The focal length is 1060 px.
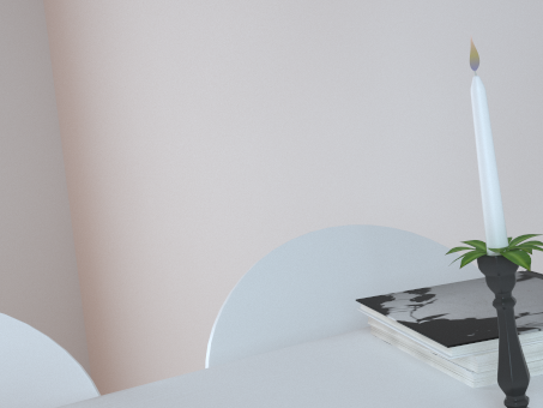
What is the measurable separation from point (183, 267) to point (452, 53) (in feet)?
3.93

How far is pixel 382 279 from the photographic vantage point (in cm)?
135

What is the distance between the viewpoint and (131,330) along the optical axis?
9.99ft

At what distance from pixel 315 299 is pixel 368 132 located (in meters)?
0.62

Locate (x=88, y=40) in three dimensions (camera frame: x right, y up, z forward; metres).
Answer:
(-0.53, 0.47, 3.01)

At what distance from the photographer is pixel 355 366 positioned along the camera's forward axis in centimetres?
105

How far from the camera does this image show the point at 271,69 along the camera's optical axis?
2.13 metres

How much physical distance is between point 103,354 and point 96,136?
688mm

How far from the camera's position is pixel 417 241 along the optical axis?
1375 millimetres

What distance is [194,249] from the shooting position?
259cm

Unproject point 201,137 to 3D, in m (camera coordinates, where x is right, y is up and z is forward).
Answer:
(-0.16, 0.15, 2.46)

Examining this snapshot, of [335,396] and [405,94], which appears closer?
[335,396]

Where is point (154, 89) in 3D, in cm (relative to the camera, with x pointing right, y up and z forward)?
(-30, 29, 265)

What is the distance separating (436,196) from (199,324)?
1043 mm

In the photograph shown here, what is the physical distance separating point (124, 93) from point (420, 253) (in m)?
1.61

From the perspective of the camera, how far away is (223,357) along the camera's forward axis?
1229 millimetres

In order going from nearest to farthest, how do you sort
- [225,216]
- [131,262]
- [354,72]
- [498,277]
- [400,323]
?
[498,277], [400,323], [354,72], [225,216], [131,262]

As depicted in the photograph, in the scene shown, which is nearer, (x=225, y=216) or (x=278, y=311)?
(x=278, y=311)

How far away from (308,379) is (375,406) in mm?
121

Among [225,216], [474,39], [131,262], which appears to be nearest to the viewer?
[474,39]

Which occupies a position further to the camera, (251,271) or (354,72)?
(354,72)

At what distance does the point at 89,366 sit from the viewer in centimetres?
341

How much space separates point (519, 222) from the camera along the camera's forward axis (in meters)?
1.58
